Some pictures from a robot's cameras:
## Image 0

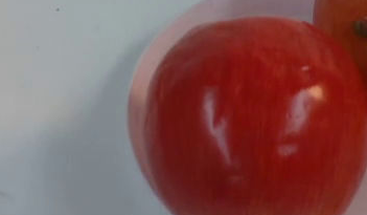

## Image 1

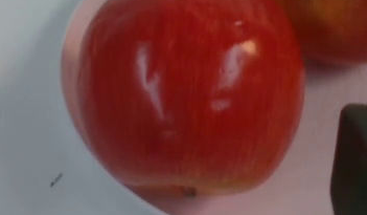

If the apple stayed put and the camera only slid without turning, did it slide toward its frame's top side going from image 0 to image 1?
No.
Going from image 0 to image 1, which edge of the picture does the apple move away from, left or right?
Right.
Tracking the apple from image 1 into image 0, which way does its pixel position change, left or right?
Right.
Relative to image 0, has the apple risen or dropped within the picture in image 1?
Risen.
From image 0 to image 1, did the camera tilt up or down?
Down.
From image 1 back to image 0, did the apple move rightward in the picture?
Yes.
